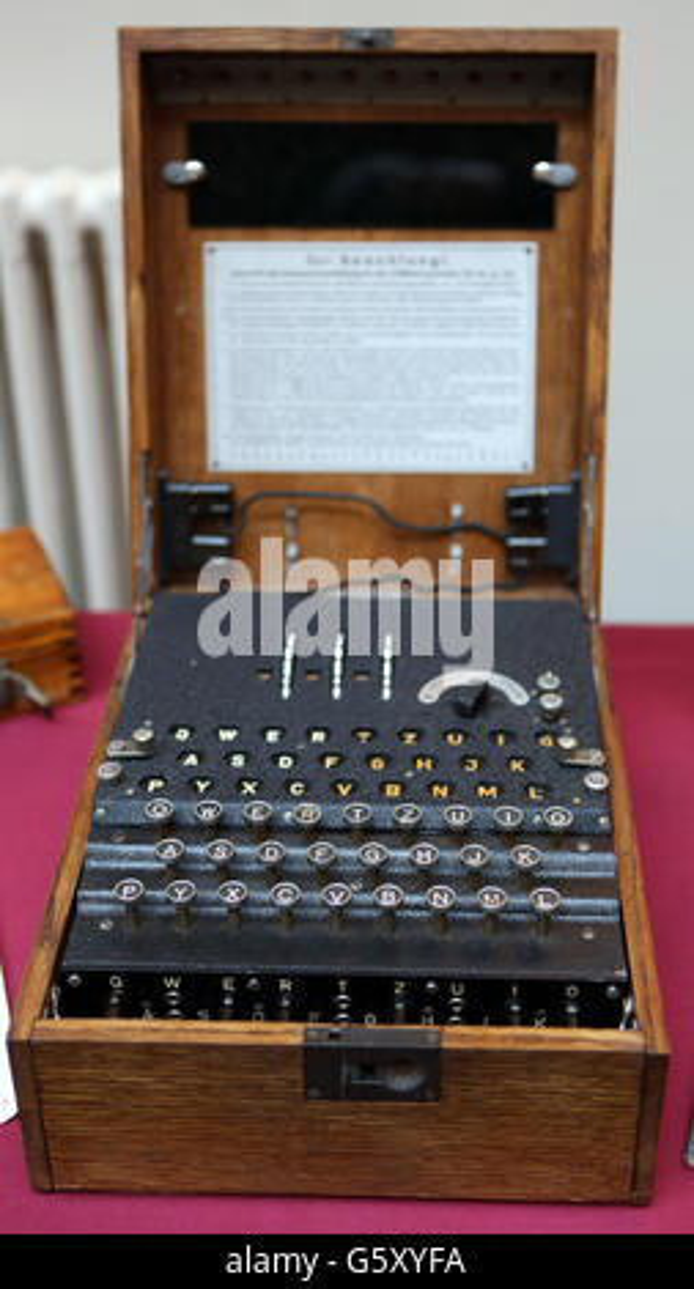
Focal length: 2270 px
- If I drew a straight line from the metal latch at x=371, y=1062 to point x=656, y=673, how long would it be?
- 1.7 feet
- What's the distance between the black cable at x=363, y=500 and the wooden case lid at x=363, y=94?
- 0.8 feet
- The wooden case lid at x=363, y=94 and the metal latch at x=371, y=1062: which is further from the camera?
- the wooden case lid
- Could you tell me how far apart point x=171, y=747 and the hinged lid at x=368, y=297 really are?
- 1.0 feet
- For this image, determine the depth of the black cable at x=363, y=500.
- 4.3 feet
